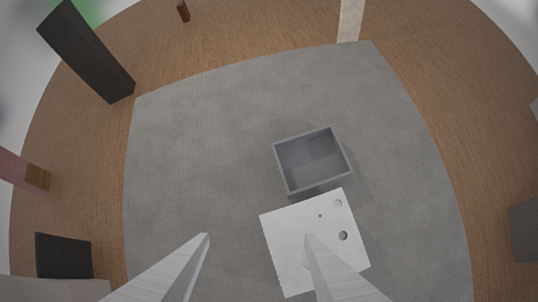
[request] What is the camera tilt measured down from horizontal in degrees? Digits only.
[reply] 65
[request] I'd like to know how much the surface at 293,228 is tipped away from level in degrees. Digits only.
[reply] 0
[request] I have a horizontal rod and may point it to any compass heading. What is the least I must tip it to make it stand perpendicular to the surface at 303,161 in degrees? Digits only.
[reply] 90
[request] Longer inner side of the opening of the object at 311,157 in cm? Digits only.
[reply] 12
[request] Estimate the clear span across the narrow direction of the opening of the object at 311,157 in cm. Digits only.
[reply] 10
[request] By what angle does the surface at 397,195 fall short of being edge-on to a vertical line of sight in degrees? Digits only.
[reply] 90
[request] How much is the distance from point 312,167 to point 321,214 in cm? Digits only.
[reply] 13
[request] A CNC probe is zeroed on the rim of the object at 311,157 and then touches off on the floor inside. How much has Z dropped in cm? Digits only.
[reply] 3
